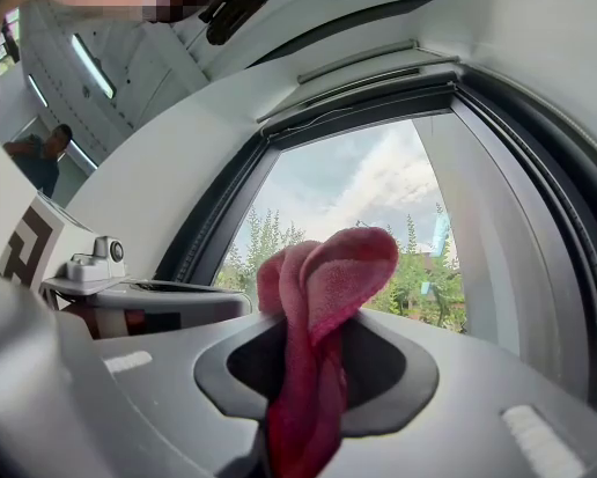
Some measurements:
So is the red cloth near (318,324) further from the camera than 20cm, would you say?
No
Pick the farther one: pixel (260,109) or pixel (384,243).
Pixel (260,109)
Which is closer: pixel (325,302), pixel (435,97)?
Pixel (325,302)
If I'm looking through this camera, how far away is pixel (174,254)? (Unit: centimeters)
Roughly 38.4cm
Which is nearer in depth, pixel (317,300) or pixel (391,83)?
Pixel (317,300)
what's the real distance the red cloth near (318,324) to pixel (435,97)
(Unit: centimeters)
Roughly 60.6cm
